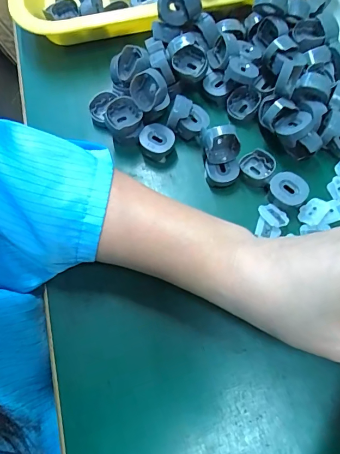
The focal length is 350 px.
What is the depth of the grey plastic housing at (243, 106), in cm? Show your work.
Edge pixels: (243, 85), (243, 121)
Physical span ≈ 3.0 cm
Span in pixels = 121 - 85 = 36 px
Distance = focal length · physical span / span in pixels = 350 · 3.0 / 36 = 29.2 cm
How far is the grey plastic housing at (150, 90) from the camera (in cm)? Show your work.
Edge pixels: (137, 73), (159, 104)
Physical span ≈ 2.9 cm
Span in pixels = √((159 - 137)² + (104 - 73)²) = 38 px
Distance = focal length · physical span / span in pixels = 350 · 2.9 / 38 = 26.7 cm
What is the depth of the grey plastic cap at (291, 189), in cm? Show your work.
Edge pixels: (269, 189), (309, 189)
Physical span ≈ 3.0 cm
Span in pixels = 309 - 269 = 40 px
Distance = focal length · physical span / span in pixels = 350 · 3.0 / 40 = 26.2 cm
